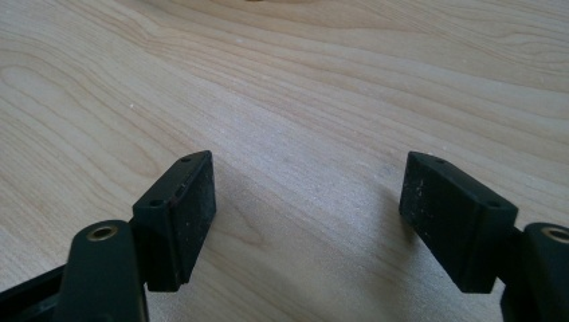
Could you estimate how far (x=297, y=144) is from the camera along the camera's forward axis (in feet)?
0.391

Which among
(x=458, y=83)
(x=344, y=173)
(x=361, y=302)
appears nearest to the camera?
(x=361, y=302)

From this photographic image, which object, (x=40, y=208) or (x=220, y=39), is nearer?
(x=40, y=208)

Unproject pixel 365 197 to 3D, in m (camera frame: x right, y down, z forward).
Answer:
(0.030, 0.014, 0.108)

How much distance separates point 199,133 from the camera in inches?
4.79

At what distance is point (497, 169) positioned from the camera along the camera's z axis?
0.373 ft

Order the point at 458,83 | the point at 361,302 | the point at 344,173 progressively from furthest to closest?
the point at 458,83 > the point at 344,173 > the point at 361,302

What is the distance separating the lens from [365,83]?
0.134 metres

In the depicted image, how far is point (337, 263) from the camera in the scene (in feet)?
0.320

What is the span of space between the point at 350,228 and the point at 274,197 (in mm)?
30

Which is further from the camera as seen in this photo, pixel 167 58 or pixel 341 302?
pixel 167 58

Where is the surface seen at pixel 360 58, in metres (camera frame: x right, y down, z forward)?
(0.037, -0.050, 0.142)

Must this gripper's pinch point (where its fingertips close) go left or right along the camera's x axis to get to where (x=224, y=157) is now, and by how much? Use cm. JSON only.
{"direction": "left", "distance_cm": 3.2}

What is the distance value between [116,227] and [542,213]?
5.41 inches

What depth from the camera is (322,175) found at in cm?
11.3

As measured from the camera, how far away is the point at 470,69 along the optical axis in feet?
0.455

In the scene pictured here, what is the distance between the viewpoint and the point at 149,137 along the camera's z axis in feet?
0.396

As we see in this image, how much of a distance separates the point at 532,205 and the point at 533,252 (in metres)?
0.065

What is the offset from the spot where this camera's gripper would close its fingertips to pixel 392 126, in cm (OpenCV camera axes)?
(3.7, -2.1, 1.1)

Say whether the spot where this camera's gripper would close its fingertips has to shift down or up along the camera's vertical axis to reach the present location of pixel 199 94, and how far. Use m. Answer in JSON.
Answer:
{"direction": "up", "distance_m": 0.036}

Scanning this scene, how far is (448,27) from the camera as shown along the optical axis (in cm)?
15.3

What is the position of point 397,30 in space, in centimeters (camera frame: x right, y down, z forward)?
(6.0, -6.8, 15.2)

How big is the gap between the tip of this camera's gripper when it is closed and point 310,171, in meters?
0.003

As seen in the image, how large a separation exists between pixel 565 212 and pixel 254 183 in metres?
0.114

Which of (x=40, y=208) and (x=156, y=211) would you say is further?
(x=40, y=208)

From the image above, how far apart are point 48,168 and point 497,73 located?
7.89 inches

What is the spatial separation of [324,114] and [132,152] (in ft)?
0.265
